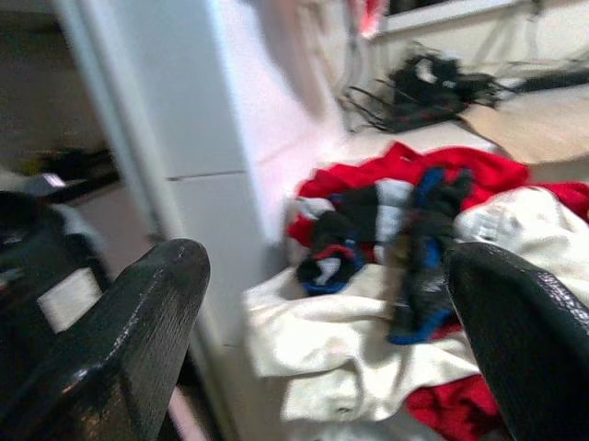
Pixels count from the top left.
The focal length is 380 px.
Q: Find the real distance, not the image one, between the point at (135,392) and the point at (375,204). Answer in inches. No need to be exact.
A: 13 in.
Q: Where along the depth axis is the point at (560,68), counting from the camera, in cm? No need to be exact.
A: 83 cm.
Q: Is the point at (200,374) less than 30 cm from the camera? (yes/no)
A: No.
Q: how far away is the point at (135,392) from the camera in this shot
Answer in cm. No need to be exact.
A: 6 cm.
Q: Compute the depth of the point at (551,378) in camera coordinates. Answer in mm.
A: 63 mm.
